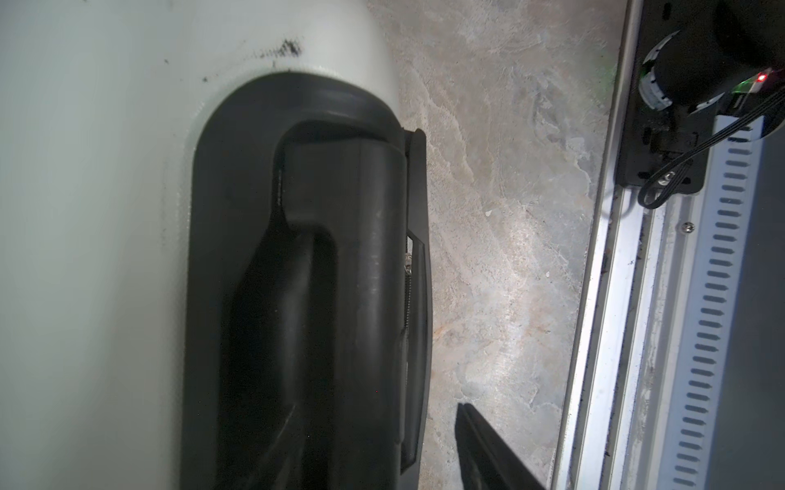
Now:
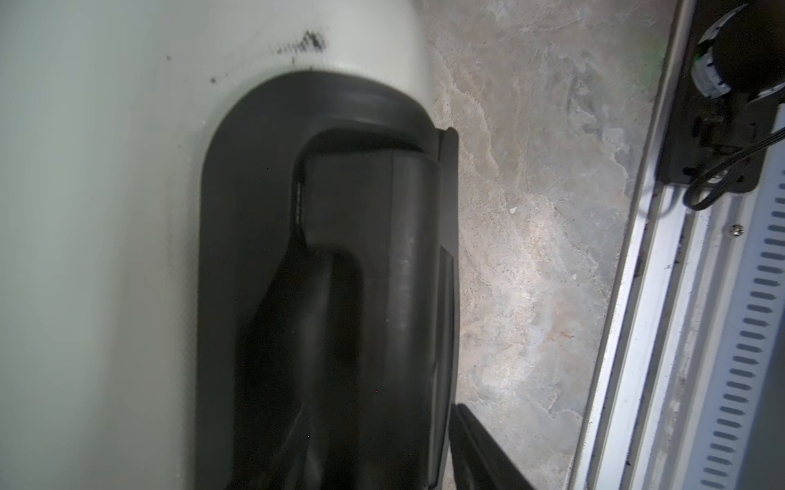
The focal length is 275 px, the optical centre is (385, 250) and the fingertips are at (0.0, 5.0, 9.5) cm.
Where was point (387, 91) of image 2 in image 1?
[355, 90]
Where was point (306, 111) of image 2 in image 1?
[285, 106]
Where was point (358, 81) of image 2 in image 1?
[330, 81]
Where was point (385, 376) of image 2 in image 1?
[356, 333]
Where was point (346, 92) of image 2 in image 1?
[320, 90]
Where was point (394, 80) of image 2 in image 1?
[361, 81]
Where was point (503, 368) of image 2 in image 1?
[485, 364]
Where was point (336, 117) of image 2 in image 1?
[311, 111]
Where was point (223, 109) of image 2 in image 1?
[213, 103]
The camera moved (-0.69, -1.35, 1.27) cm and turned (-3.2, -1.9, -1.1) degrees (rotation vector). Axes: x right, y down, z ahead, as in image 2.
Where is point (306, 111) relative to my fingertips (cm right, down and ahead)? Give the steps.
In image 1: (285, 106)
Lens distortion: small, but non-square pixels can throw off triangulation
Estimated depth ≈ 8.3 cm
Right of the camera ≈ -2.4 cm
Down from the camera ≈ -3.9 cm
Offset = (right, down, depth) - fingertips = (-2.4, -3.9, 8.3) - (0.0, 5.0, 9.5) = (-2.4, -8.9, -1.2) cm
Would closing now pinch that exact spot? no
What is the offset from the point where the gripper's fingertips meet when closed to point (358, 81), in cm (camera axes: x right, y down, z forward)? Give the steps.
In image 1: (330, 81)
Lens distortion: small, but non-square pixels can throw off triangulation
Estimated depth ≈ 8.6 cm
Right of the camera ≈ -0.8 cm
Down from the camera ≈ -5.0 cm
Offset = (right, down, depth) - fingertips = (-0.8, -5.0, 8.6) - (0.0, 5.0, 9.5) = (-0.8, -10.0, -0.9) cm
Would closing now pinch that exact spot? no
